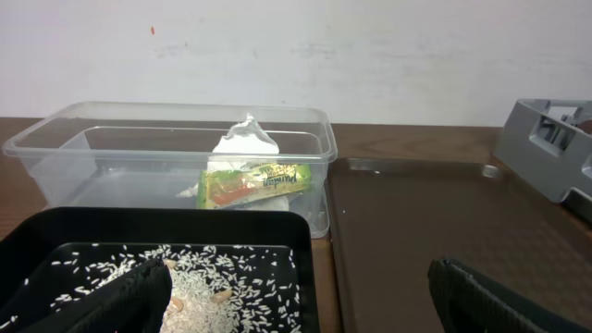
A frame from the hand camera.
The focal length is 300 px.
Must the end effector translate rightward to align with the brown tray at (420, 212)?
yes
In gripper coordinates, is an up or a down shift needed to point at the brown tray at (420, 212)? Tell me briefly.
You'd move down.
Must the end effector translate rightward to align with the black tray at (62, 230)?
no
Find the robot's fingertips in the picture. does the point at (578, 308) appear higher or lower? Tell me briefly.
In the picture, the point at (578, 308) appears lower than the robot's fingertips.
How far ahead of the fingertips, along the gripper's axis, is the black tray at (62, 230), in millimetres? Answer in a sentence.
Only counting the approach direction, the black tray at (62, 230) is forward of the fingertip plane by 174 millimetres.
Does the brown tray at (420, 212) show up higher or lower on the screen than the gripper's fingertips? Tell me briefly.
The brown tray at (420, 212) is higher in the photo.
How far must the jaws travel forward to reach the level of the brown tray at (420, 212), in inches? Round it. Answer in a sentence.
Moving straight along its axis, the tool tip reaches the level of the brown tray at (420, 212) after 10 inches.
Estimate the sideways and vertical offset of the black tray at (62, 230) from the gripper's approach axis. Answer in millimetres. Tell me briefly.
Go 242 millimetres left and 121 millimetres down.
